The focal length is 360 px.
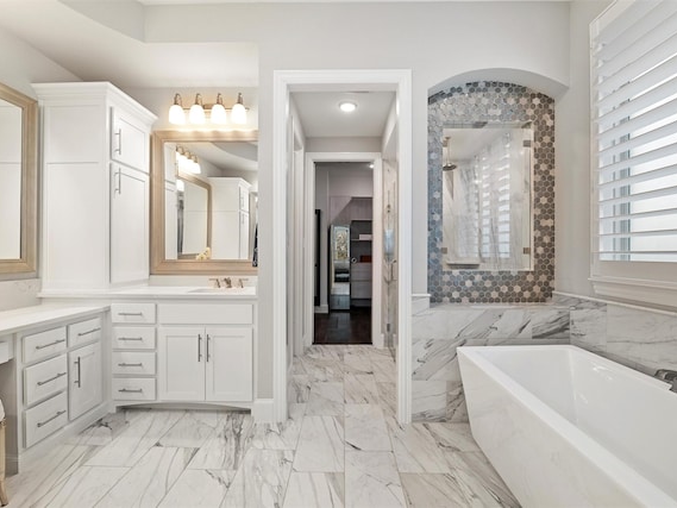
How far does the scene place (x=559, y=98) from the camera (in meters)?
2.64

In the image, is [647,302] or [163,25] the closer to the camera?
[647,302]

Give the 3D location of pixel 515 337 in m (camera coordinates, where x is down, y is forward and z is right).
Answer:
(0.57, 2.48, 1.21)

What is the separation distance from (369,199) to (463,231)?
4566 mm

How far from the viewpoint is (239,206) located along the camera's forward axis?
10.8 ft

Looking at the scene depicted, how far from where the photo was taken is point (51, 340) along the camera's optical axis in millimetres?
2176

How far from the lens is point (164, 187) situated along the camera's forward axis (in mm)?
3214

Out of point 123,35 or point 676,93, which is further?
point 123,35

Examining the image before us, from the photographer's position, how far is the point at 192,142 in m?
3.23

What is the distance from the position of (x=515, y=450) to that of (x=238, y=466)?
1.42m

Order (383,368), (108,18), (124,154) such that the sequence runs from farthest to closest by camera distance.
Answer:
(383,368), (124,154), (108,18)

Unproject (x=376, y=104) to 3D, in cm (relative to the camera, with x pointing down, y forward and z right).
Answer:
(-141, 343, 36)

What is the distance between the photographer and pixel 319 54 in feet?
8.20

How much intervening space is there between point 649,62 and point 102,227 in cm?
351

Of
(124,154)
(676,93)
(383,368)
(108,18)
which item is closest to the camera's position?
(676,93)

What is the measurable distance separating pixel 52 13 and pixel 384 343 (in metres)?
4.13

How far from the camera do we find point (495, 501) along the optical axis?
5.64 feet

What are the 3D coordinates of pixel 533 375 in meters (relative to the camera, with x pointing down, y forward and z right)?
(0.72, 2.17, 1.16)

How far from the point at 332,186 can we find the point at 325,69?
466 cm

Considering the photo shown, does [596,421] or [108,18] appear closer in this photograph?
[596,421]

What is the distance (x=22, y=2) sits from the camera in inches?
85.4

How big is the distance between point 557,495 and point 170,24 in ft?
10.9

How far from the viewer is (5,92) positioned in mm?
2395
